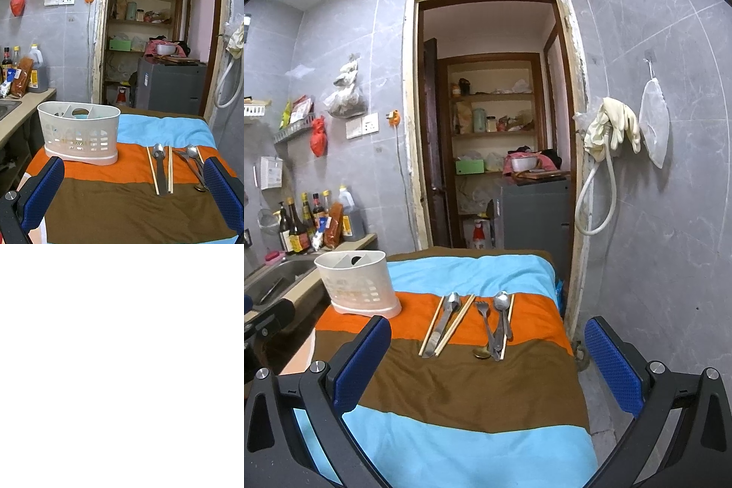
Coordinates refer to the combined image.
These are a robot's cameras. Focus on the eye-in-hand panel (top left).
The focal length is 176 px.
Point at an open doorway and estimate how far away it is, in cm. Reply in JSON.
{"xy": [160, 30], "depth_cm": 206.2}
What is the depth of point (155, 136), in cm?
53.5
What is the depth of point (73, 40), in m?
0.822
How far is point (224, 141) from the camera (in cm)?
103.9
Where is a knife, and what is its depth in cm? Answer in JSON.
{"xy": [160, 168], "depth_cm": 39.9}
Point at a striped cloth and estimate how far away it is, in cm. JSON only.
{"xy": [120, 207], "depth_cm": 28.2}
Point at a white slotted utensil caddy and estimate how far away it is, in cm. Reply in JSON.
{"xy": [79, 133], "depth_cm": 35.1}
